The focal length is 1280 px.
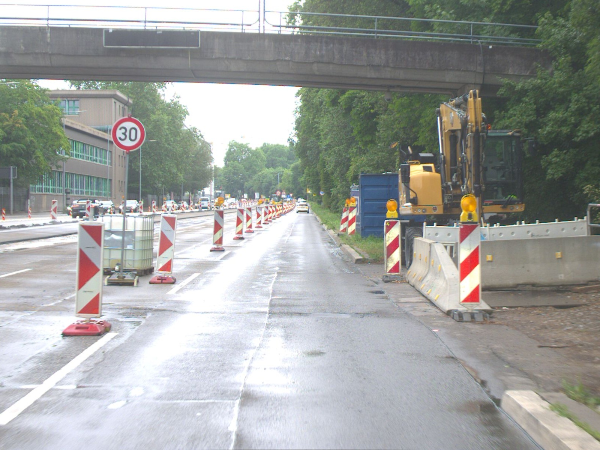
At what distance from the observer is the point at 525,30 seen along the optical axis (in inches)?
1563

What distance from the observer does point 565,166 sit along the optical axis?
104ft

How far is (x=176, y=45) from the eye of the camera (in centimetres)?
3257

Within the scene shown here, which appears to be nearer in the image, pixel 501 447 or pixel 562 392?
pixel 501 447

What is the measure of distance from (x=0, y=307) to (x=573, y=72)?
18366 mm

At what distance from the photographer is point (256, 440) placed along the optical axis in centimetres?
826

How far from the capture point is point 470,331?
1499cm

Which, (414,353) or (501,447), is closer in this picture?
(501,447)

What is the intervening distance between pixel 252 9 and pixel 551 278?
48.0 feet

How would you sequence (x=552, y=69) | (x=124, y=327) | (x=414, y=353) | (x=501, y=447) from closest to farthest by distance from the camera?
(x=501, y=447)
(x=414, y=353)
(x=124, y=327)
(x=552, y=69)

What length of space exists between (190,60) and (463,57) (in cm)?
705

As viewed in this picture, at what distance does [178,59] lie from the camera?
3316cm

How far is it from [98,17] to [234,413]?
25343mm

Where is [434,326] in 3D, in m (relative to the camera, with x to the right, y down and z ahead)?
(1.63, 1.22, 15.55)

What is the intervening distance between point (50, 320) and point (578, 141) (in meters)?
21.4

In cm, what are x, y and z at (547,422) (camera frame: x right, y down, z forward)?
(157, 124, 815)

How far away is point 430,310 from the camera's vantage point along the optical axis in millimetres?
17703

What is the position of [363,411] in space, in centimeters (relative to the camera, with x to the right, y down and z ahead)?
(46, 134, 931)

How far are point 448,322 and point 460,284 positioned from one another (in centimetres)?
225

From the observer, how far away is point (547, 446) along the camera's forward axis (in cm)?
801

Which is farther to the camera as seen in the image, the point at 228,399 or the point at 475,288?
the point at 475,288

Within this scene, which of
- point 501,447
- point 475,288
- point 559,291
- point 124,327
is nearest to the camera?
point 501,447

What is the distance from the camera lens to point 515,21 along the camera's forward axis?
125 ft
